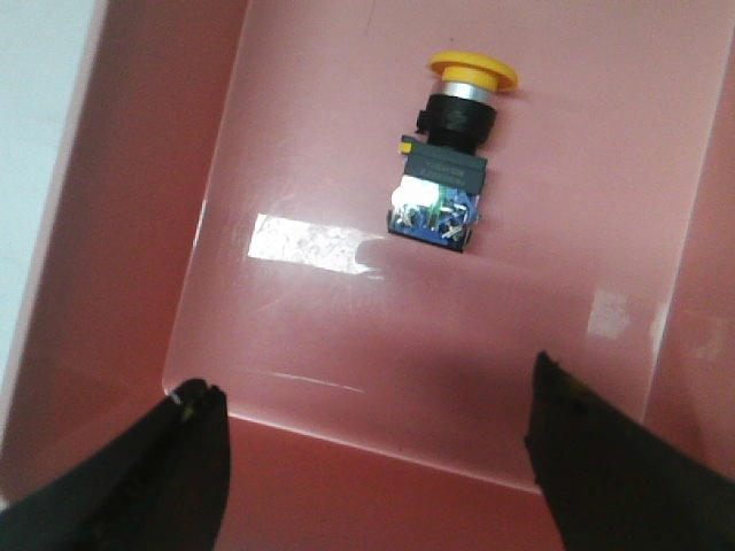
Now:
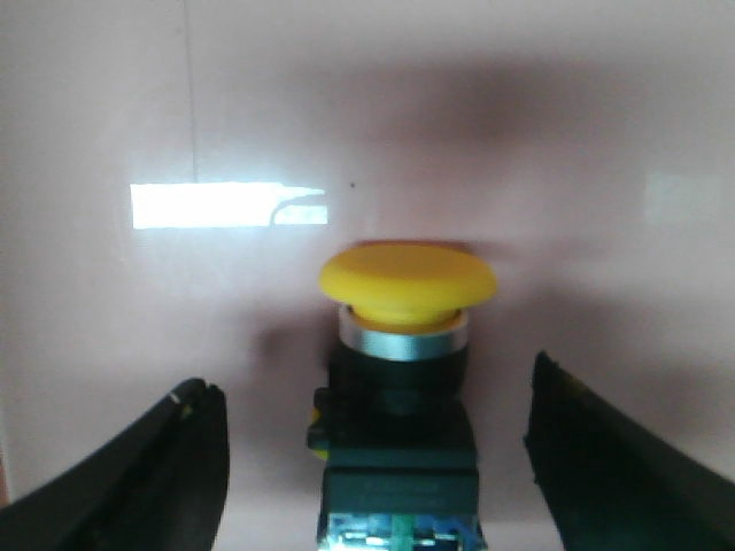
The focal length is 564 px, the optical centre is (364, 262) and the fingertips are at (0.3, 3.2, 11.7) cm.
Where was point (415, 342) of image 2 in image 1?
[472, 90]
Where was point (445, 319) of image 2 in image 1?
[488, 91]
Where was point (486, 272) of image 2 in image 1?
[513, 70]
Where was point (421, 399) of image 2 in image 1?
[467, 122]
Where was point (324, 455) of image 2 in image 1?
[408, 147]
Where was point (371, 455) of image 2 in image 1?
[433, 150]
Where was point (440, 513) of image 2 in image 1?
[460, 190]
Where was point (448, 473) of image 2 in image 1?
[470, 169]
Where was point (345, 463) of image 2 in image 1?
[419, 152]
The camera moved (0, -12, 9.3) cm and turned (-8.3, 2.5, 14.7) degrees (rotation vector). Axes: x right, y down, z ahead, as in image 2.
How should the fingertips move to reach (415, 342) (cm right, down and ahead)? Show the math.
Match in image 1: (472, 90)
Lens distortion: small
Without the rotation = (472, 90) rotated by (8.3, -2.5, -14.7) degrees = (392, -22)
Disparity in y = -22 - 342 = -364 px
Pixels from centre = -22 - 262 = -284 px
Depth = (focal length * move down - pixels from centre * move ahead) / disparity = (564 * (-12) - (-284) * 9.3) / (-364) = (-6768 - (-2641.2)) / (-364) = -4126.8 / (-364) = 11.3 cm
Right of the camera = (x - centre x) * depth / focal length = (415 - 364) * 11.3 / 564 = 1.0 cm
Down from the camera = (y - centre y) * depth / focal length = (342 - 262) * 11.3 / 564 = 1.6 cm
Offset = (right, down, depth) - fingertips = (1.0, 1.6, 11.3) - (0.3, 3.2, 11.7) = (0.7, -1.6, -0.4) cm
Between the fingers? maybe
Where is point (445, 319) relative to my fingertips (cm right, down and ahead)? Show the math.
Match in image 1: (488, 91)
Lens distortion: small
Without the rotation = (488, 91) rotated by (8.3, -2.5, -14.7) degrees = (409, -25)
Disparity in y = -25 - 319 = -344 px
Pixels from centre = -25 - 262 = -287 px
Depth = (focal length * move down - pixels from centre * move ahead) / disparity = (564 * (-12) - (-287) * 9.3) / (-344) = (-6768 - (-2669.1)) / (-344) = -4098.9 / (-344) = 11.9 cm
Right of the camera = (x - centre x) * depth / focal length = (445 - 364) * 11.9 / 564 = 1.7 cm
Down from the camera = (y - centre y) * depth / focal length = (319 - 262) * 11.9 / 564 = 1.2 cm
Offset = (right, down, depth) - fingertips = (1.7, 1.2, 11.9) - (0.3, 3.2, 11.7) = (1.4, -2.0, 0.2) cm
Between the fingers? maybe
